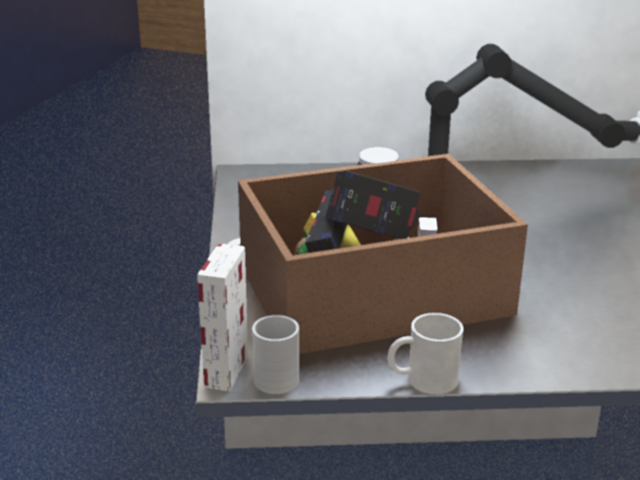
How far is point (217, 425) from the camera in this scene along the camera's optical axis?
104.31 inches

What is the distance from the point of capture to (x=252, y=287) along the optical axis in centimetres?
171.6

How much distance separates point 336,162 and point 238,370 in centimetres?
82.3

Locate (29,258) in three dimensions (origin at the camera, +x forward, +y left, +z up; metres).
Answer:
(3.456, 1.019, -0.065)

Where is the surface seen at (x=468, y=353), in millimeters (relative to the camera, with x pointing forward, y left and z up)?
(1546, -233, -178)

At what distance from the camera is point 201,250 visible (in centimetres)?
351.8

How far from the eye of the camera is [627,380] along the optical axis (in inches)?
58.50

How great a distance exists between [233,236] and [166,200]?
2.04 meters

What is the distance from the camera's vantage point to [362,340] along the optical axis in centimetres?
156.8

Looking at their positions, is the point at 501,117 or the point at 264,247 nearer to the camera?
the point at 264,247

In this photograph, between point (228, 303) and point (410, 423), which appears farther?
point (410, 423)

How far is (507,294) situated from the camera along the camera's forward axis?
1.62 meters

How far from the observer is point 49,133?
4.49m

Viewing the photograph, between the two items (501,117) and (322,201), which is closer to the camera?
(322,201)

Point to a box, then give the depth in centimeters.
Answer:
(372, 205), 156.7 centimeters

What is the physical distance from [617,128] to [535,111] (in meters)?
0.20

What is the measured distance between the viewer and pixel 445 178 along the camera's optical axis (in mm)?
1818

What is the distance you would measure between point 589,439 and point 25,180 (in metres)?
2.51
